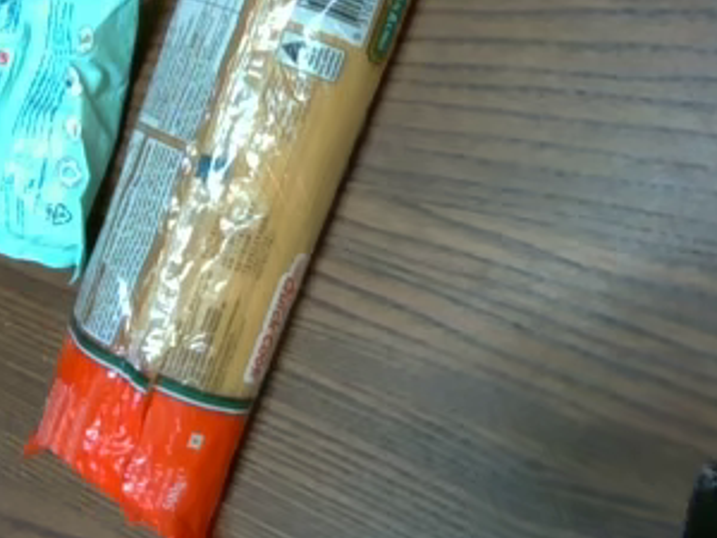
Question: What is the depth value of point 156,522 in millimetres? Just the number.
Answer: 281

Question: What's the as-the-crow-flies distance from point 101,371 to point 663,41 in millimetres? Just the number.
Answer: 220

Question: how far away is point 101,371 from the camera in this shot
Use millimetres. Just the number.
Answer: 274

Question: Need depth of point 328,331 from the camera. Use millimetres. Just the number.
Answer: 289

Question: I'd like the distance from the camera to point 338,383. Use millimetres. Just the number.
Answer: 288

Question: Please report the distance between the lens and point 211,455. Use millimetres. Just the number.
Answer: 281

